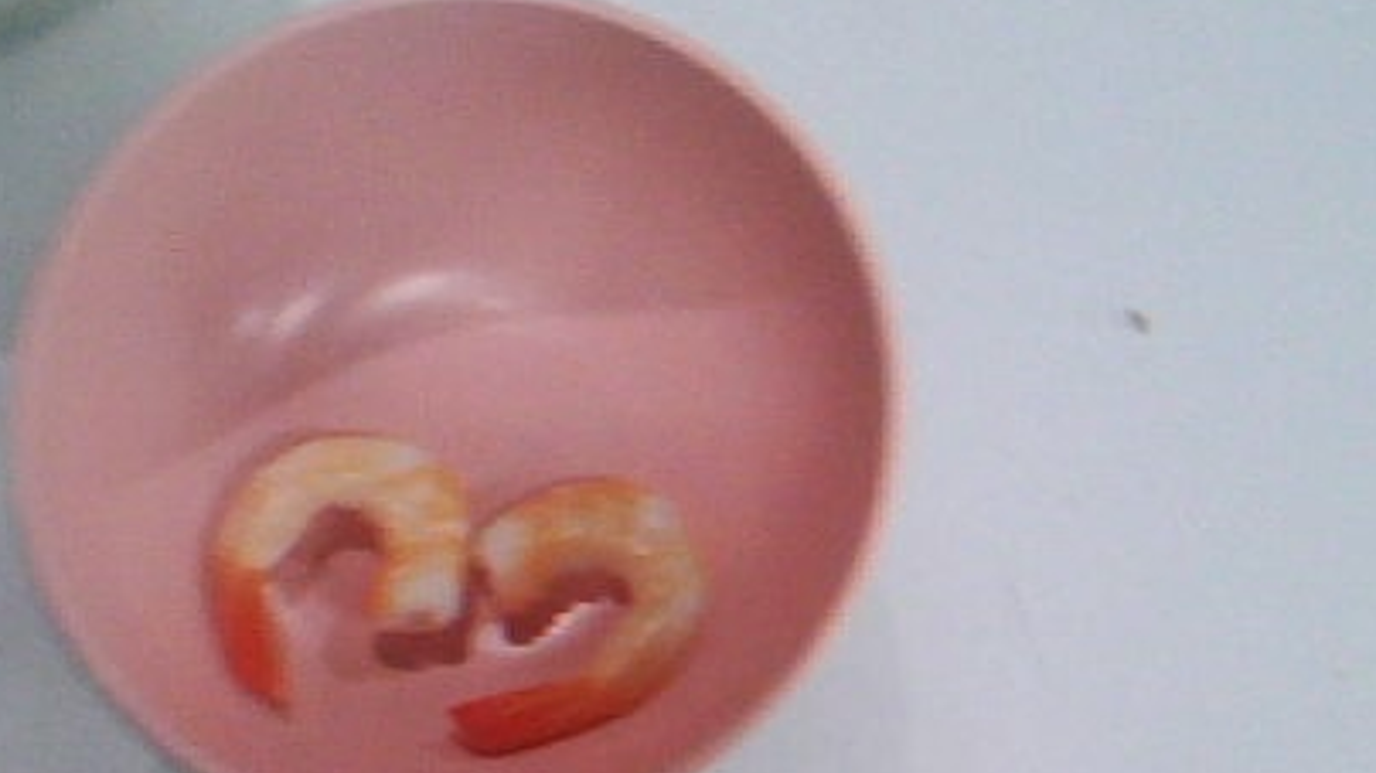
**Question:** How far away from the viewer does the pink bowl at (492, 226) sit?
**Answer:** The camera sees the pink bowl at (492, 226) at a depth of 302mm.

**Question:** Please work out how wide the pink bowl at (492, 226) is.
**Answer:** The estimated width of the pink bowl at (492, 226) is 138mm.

